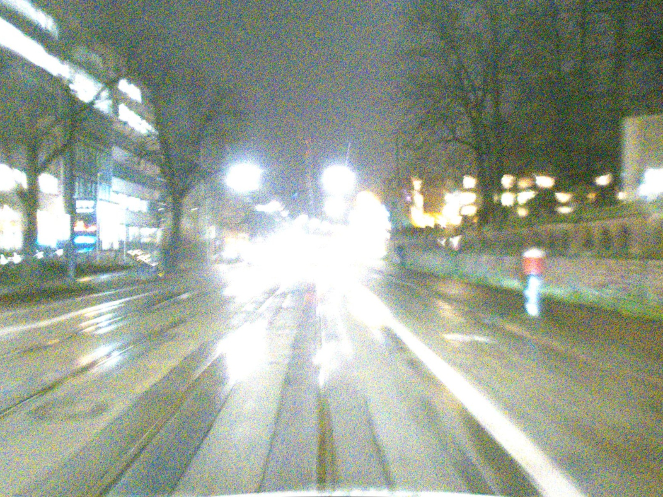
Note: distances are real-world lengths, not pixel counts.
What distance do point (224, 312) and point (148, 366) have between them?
674 centimetres

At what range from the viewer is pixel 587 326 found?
1212cm

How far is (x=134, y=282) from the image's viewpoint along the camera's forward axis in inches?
1320

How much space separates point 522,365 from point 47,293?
17.5 meters

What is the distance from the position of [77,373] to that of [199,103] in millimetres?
37589

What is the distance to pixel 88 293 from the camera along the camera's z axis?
80.8 ft

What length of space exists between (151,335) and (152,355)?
2.63 m

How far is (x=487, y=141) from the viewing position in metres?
35.4

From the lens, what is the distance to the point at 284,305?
16.9 metres

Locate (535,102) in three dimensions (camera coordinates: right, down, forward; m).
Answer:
(8.28, -5.67, 27.14)

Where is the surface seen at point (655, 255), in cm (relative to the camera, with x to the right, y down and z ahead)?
(633, 13, 1305)

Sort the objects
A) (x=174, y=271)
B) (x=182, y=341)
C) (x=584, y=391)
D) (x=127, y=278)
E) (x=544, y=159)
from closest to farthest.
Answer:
(x=584, y=391) < (x=182, y=341) < (x=544, y=159) < (x=127, y=278) < (x=174, y=271)

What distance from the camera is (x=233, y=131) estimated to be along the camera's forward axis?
154ft

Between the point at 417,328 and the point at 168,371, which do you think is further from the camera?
the point at 417,328

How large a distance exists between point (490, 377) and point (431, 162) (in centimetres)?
3860

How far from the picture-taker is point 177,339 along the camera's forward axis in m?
11.1

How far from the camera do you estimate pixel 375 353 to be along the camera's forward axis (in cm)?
981

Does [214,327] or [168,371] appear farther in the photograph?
[214,327]

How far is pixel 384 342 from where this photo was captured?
36.0ft

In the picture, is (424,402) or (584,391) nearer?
(424,402)

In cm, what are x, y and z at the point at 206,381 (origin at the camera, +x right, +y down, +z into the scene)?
(-143, 145, 765)

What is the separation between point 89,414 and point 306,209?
5467 cm

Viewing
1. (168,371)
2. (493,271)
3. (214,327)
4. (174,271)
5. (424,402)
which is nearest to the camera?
(424,402)
